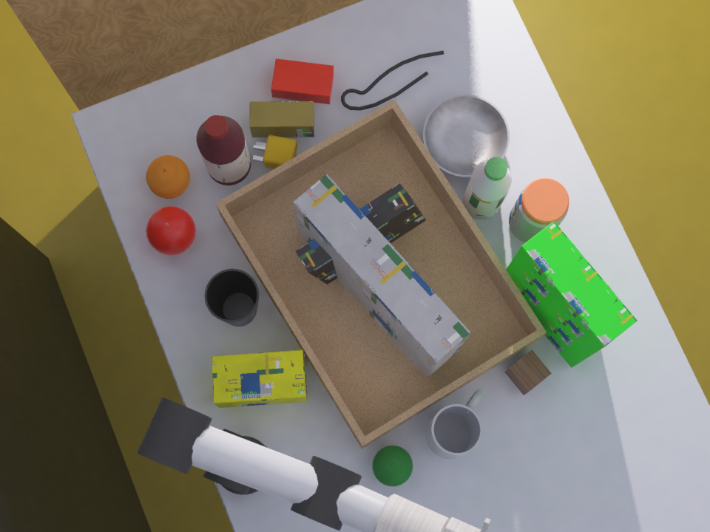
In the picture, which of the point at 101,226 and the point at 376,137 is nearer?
the point at 376,137

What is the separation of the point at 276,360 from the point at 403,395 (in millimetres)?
195

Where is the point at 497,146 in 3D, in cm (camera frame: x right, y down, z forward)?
(21.3, -17.9, 169.7)

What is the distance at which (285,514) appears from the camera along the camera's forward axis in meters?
1.59

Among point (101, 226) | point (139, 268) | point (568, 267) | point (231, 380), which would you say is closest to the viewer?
point (568, 267)

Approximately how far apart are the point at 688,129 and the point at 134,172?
1.28 metres

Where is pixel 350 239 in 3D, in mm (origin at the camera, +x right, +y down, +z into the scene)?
(-6, -35, 1487)

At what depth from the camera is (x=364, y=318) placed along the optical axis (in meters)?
1.65

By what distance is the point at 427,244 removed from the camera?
1.68 metres

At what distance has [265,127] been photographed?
1666 millimetres

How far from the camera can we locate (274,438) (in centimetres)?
161.6

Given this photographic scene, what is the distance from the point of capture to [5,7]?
2.48 metres

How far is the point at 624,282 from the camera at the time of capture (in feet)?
5.47

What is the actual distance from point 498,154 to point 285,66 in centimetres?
34.5

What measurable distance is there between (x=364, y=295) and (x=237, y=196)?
0.23 metres

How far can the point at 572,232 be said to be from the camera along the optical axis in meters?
1.68

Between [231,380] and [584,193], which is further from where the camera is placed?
[584,193]
